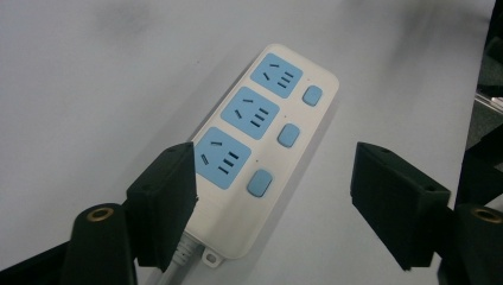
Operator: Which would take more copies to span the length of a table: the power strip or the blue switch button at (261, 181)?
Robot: the blue switch button
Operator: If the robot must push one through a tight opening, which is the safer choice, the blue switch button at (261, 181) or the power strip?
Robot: the blue switch button
